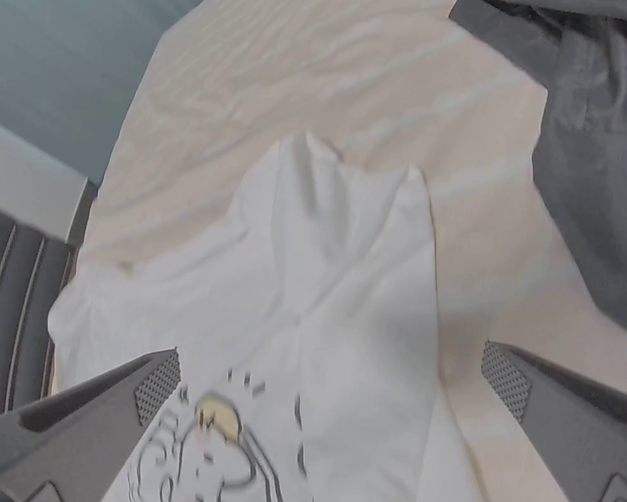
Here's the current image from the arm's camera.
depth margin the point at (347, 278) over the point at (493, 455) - 7.5 centimeters.
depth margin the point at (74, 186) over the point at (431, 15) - 148.1 centimeters.
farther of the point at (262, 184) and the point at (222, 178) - The point at (222, 178).
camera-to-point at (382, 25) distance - 29.5 centimeters.
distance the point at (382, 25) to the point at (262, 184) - 21.9 centimeters.
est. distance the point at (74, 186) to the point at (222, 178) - 199.3 centimeters.
